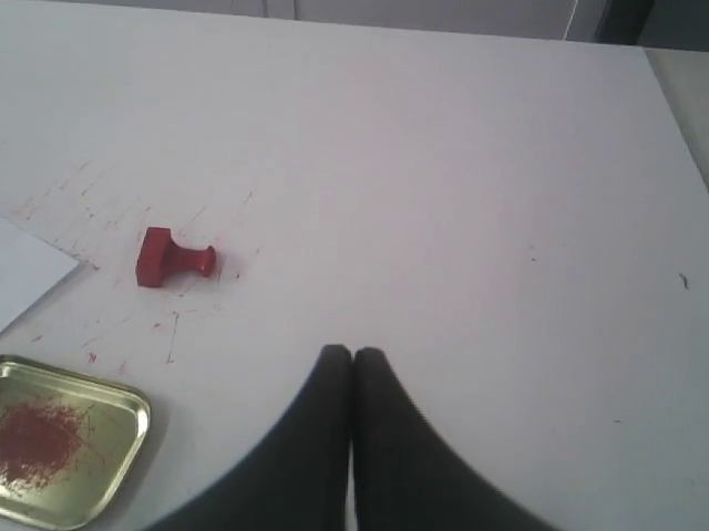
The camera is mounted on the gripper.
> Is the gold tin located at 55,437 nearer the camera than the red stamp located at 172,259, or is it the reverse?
The gold tin.
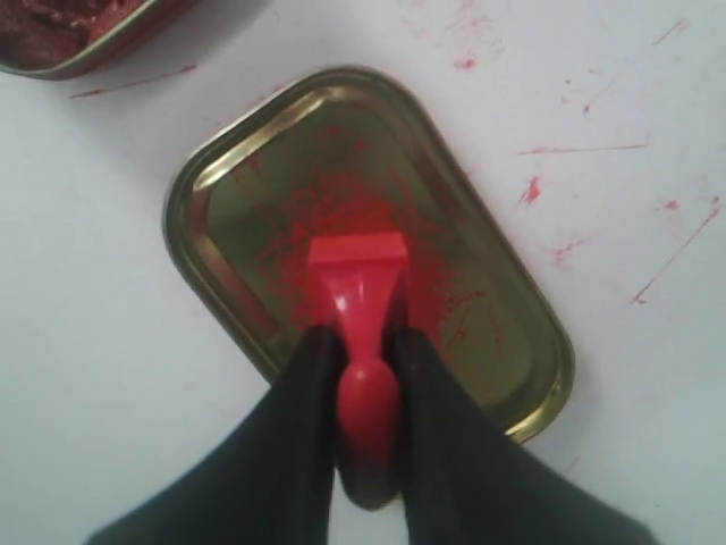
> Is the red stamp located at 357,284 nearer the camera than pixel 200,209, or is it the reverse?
The red stamp located at 357,284.
